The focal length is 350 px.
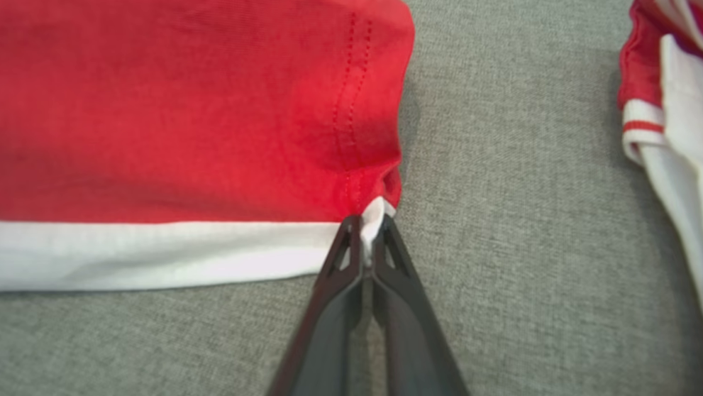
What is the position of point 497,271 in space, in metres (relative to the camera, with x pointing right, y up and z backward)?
(0.040, -0.020, -0.096)

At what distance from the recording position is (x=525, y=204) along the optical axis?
10.5cm

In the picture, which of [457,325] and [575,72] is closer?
[457,325]

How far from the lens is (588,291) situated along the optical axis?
9.1 cm

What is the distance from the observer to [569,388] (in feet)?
0.266

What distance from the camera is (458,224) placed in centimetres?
10.3

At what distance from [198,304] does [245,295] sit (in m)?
0.013

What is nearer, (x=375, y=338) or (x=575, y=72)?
(x=375, y=338)

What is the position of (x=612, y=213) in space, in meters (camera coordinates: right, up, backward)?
(0.077, -0.005, -0.102)

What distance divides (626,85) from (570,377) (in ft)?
0.295

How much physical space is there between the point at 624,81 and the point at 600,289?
68 mm

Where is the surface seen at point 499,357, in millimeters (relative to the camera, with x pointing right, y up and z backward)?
(36, -39, -85)

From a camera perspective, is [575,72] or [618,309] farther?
[575,72]

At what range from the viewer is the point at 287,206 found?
4.10 inches

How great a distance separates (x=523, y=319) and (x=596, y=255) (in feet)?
0.096

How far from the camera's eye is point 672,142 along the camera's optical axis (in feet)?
0.301

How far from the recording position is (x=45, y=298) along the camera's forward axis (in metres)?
0.103

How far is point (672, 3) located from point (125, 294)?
0.187 metres

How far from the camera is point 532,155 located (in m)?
0.114

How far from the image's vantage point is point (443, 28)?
0.153 m

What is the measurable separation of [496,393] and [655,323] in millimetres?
46
